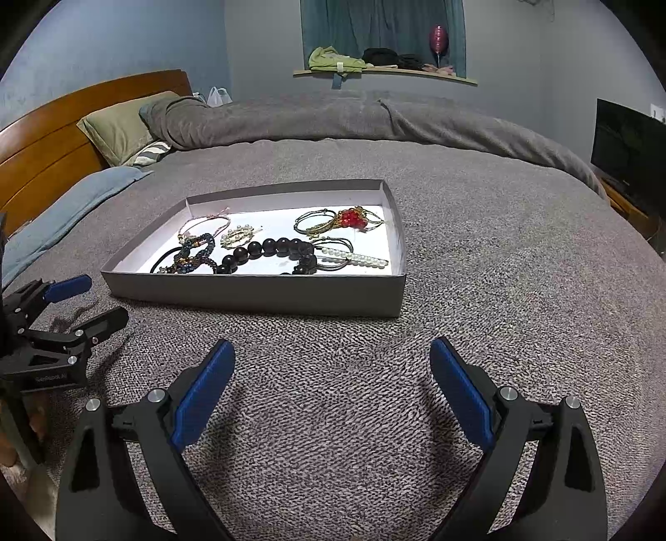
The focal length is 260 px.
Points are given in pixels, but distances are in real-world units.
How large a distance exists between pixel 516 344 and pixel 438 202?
0.23 m

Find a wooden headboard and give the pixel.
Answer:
[50,142]

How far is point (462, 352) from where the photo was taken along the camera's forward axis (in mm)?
135

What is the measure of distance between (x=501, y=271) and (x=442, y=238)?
7.0cm

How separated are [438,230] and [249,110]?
3.244ft

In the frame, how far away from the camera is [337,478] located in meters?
0.09

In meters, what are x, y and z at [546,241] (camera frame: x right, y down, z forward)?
(0.262, -0.038, 0.224)

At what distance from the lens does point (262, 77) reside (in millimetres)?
1800

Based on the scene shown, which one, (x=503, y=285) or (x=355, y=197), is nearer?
(x=503, y=285)

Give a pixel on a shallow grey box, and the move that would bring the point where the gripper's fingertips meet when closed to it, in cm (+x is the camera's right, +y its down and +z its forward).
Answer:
[258, 298], offset (-5.0, -1.9, 4.2)

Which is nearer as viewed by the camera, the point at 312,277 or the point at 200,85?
the point at 312,277

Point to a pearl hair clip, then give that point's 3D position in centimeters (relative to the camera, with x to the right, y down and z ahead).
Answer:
(358, 260), at (2.5, -1.0, 22.1)

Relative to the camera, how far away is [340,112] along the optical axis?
68.7 cm

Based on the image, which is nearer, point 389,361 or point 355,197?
point 389,361

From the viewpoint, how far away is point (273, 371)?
14.0 centimetres

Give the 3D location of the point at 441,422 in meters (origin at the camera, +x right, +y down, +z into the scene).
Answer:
(0.057, 0.076, 0.104)

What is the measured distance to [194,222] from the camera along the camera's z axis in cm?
33.4

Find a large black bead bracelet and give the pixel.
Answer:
(271, 248)

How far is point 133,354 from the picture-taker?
14.9 centimetres

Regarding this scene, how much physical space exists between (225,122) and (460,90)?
199.2cm

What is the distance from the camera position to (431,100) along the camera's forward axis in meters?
0.96
